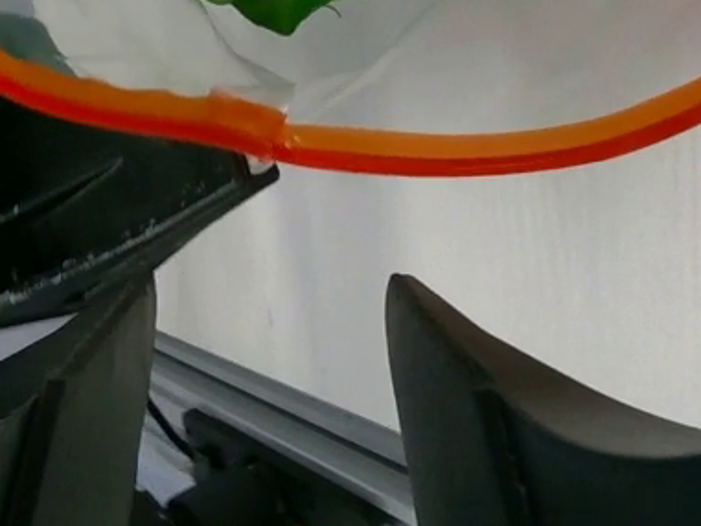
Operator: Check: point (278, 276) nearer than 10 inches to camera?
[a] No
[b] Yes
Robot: a
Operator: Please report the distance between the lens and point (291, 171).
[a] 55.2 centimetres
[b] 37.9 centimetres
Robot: b
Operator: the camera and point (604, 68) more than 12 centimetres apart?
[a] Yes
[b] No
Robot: a
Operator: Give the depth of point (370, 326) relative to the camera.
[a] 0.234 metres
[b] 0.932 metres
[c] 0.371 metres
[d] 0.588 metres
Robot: c
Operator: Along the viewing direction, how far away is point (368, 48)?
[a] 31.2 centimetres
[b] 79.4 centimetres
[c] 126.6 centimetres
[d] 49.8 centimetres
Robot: a
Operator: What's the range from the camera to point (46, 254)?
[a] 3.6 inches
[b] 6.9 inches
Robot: b
